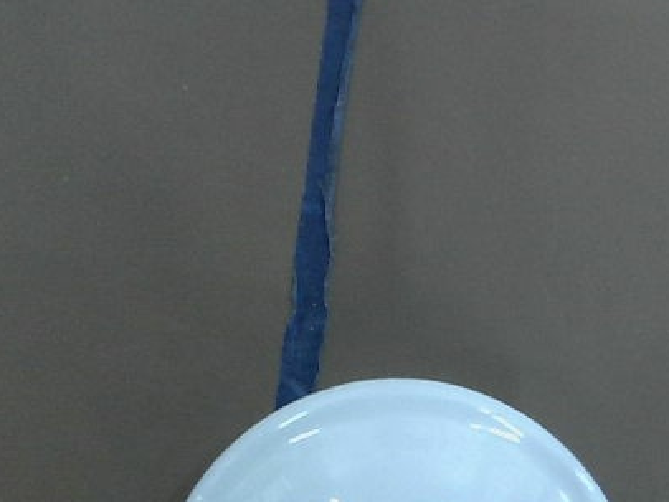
**From this vantage point, how far off is pixel 365,165?
A. 19.0 cm
B. 35.7 cm
C. 5.3 cm
D. 10.1 cm**
A. 19.0 cm

**dist pixel 71,378 to pixel 101,454?
A. 3.8 cm
B. 2.0 cm
C. 7.2 cm**
B. 2.0 cm

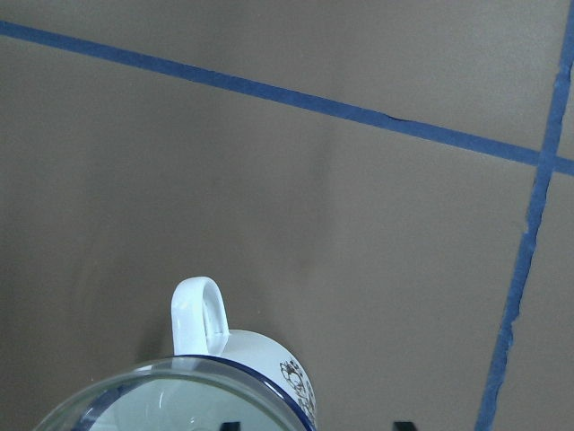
**From this vantage point, how far off is pixel 475,190?
A. 26.0 cm
B. 45.1 cm**
A. 26.0 cm

**dist pixel 302,208 to pixel 350,155?
A. 4.6 cm
B. 8.2 cm
C. 26.4 cm
D. 14.7 cm**
A. 4.6 cm

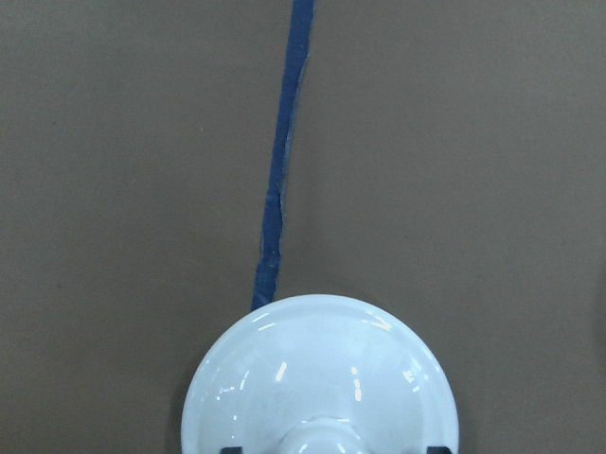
**From this vantage point, how far off is pixel 131,440?
A. 30.3 cm
B. 18.9 cm
C. 48.7 cm**
B. 18.9 cm

**dist pixel 591,131 to pixel 127,28?
A. 10.6 cm
B. 20.8 cm**
B. 20.8 cm

